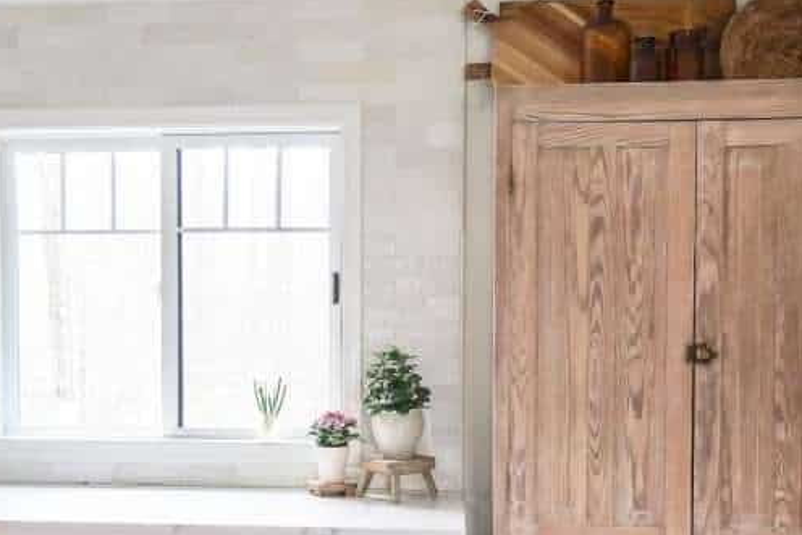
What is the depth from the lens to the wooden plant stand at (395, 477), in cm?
318.4
